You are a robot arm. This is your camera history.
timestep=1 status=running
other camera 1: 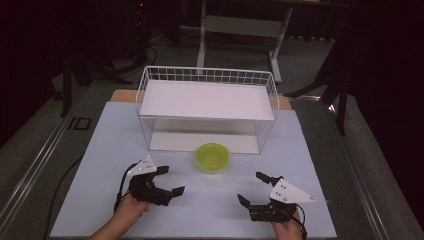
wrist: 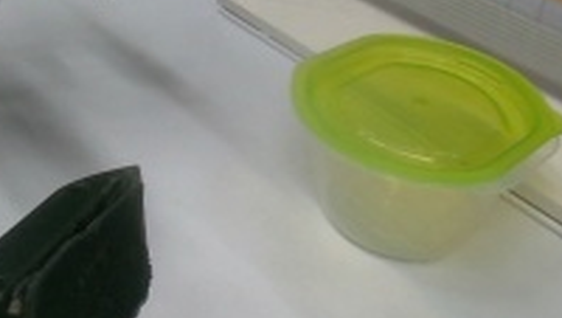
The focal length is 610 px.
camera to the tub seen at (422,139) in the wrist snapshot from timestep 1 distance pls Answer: Approximately 24.0 cm.
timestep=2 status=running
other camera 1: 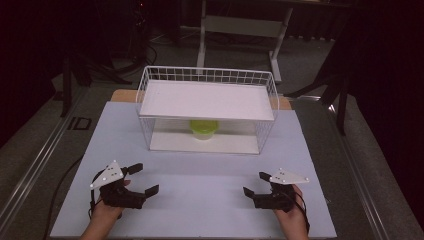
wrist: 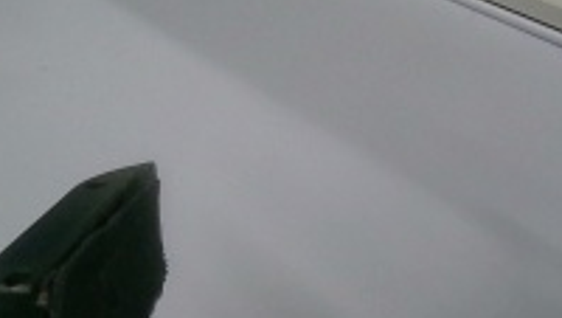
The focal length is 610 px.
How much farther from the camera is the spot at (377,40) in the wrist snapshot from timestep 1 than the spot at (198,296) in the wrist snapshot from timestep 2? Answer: 11.3 cm.
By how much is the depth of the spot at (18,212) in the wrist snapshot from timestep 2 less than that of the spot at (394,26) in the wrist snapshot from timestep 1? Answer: 19.8 cm.
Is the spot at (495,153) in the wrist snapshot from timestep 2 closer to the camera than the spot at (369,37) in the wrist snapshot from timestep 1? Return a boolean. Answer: True
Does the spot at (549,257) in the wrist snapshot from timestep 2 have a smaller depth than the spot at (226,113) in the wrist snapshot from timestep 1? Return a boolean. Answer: True
